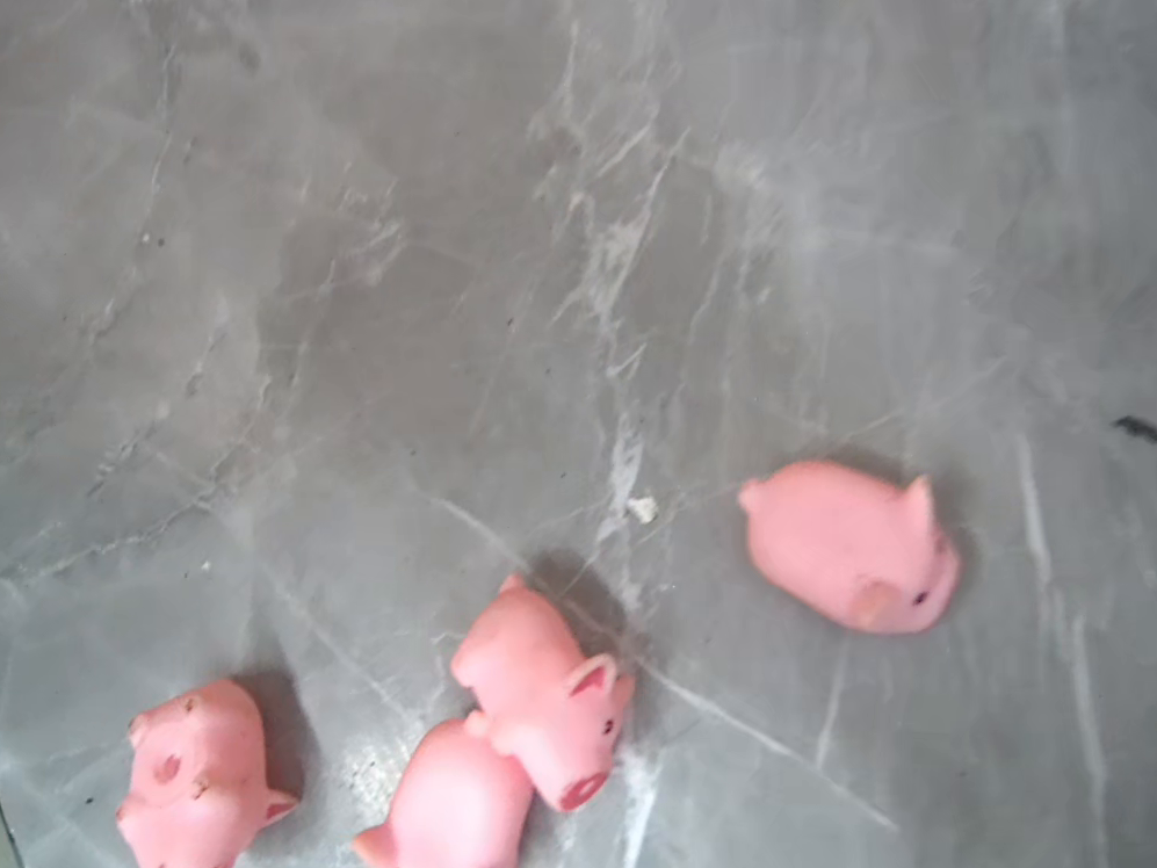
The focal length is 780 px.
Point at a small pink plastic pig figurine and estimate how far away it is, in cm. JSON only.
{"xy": [844, 533], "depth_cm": 16.6}
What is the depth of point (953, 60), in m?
0.206
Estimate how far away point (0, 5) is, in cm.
28.4
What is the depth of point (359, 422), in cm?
22.3
